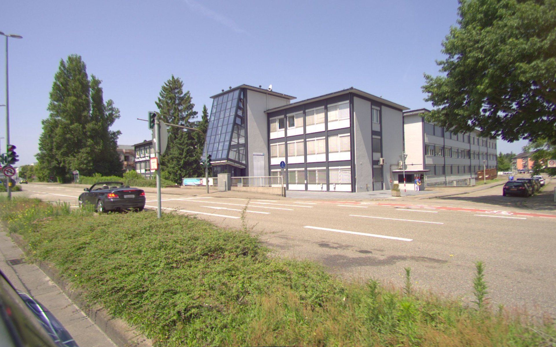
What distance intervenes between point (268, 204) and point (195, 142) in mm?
34957

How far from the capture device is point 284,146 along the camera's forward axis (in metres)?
38.7

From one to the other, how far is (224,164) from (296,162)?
917cm

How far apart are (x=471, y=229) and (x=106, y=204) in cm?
1280

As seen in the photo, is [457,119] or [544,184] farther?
[544,184]

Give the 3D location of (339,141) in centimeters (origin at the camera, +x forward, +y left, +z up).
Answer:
(3250, -738, 341)

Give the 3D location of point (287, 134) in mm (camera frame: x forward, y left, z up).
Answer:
(38157, -1837, 4845)

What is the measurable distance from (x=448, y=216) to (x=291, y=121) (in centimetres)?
2974

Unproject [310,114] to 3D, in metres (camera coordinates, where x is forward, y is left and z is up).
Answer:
(35.30, -4.54, 6.87)

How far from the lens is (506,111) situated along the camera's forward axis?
21.5 m

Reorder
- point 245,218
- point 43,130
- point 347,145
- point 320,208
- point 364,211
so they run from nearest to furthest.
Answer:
point 245,218, point 364,211, point 320,208, point 347,145, point 43,130

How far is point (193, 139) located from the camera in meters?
51.1

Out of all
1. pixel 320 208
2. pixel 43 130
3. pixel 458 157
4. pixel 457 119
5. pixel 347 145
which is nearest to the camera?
pixel 320 208

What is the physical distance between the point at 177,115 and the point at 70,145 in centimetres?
4397

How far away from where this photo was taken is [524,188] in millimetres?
25151

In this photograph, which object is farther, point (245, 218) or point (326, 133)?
point (326, 133)

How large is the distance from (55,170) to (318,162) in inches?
2839

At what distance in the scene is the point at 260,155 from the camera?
3952cm

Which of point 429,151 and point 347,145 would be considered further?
point 429,151

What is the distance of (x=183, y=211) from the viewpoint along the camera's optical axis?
13.1m

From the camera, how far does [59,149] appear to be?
7200 centimetres

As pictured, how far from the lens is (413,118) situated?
48026 millimetres

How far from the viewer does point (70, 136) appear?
71.3 metres
